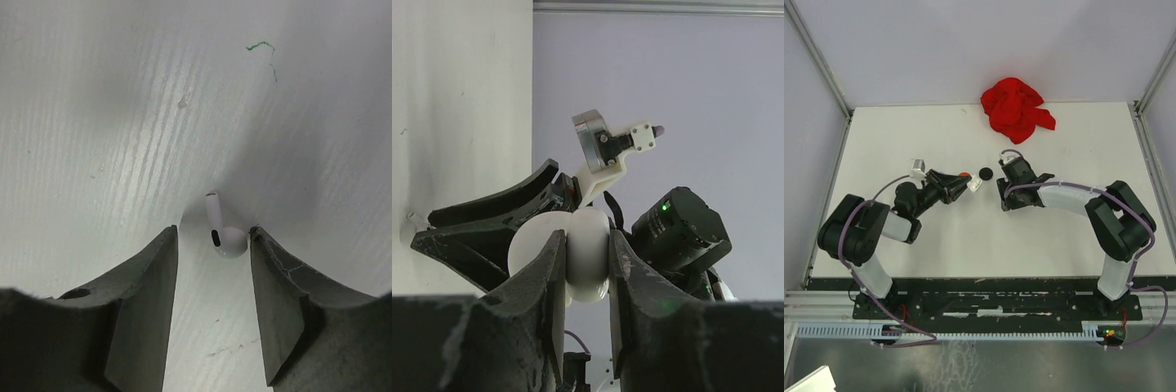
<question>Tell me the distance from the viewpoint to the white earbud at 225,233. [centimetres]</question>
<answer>About 15.1 centimeters</answer>
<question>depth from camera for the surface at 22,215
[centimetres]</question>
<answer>About 17.7 centimeters</answer>
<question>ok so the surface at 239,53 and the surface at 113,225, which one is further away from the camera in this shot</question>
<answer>The surface at 113,225</answer>
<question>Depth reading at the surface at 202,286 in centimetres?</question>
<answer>About 16.8 centimeters</answer>
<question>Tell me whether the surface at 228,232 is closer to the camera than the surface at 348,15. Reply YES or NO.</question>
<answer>NO</answer>
